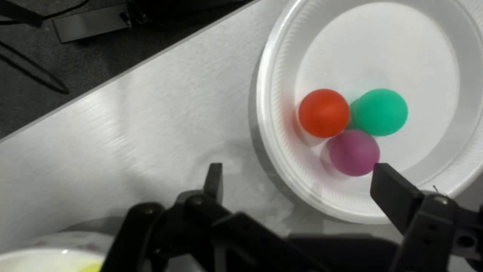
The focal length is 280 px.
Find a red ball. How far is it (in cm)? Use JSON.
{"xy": [323, 113], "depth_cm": 20.3}
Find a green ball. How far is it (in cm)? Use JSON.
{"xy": [381, 112], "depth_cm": 21.2}
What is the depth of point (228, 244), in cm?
8.9
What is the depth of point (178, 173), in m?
0.241
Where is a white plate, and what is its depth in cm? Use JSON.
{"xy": [399, 42], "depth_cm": 24.0}
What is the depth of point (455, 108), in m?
0.255
